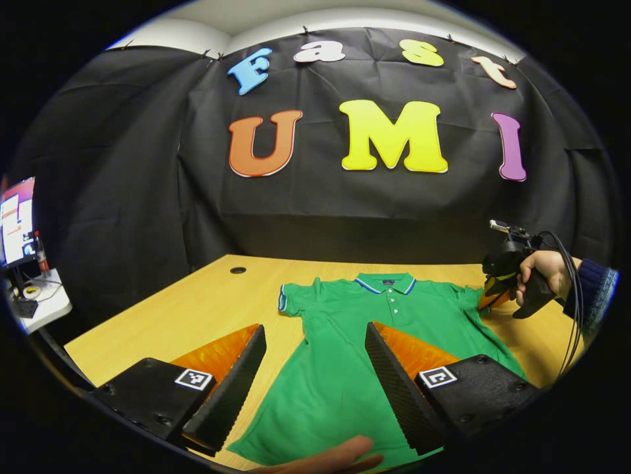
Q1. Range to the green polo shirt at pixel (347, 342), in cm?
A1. about 29.6 centimeters

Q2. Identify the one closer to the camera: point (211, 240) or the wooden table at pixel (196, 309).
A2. the wooden table at pixel (196, 309)

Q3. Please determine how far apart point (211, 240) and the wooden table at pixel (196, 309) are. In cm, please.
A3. about 46.1 centimeters

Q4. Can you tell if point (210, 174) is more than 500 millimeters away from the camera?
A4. yep

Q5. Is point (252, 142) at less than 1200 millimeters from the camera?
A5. yep

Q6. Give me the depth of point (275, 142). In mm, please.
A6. about 655 millimeters

